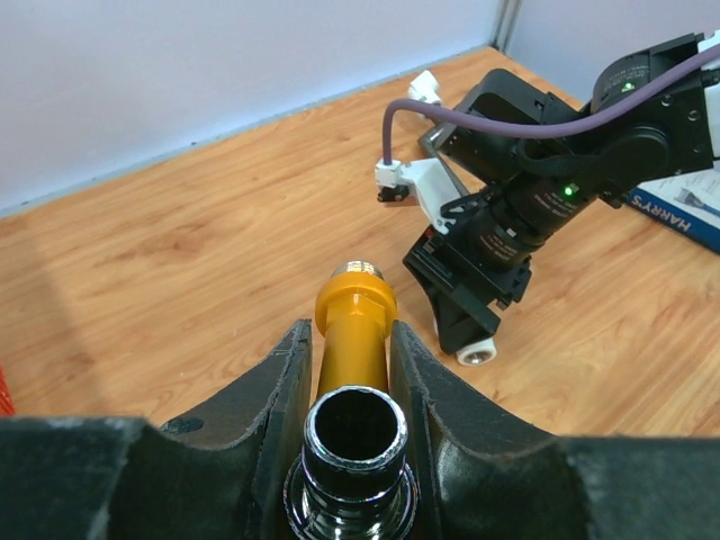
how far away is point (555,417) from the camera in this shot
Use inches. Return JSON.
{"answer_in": 18.0}
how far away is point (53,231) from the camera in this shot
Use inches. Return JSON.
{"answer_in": 22.1}
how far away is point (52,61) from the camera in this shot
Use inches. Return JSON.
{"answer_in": 20.6}
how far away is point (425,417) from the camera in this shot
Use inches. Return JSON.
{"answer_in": 3.4}
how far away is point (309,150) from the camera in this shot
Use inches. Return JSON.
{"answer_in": 27.0}
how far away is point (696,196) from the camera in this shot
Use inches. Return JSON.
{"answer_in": 24.8}
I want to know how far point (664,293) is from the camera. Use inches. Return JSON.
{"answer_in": 22.2}
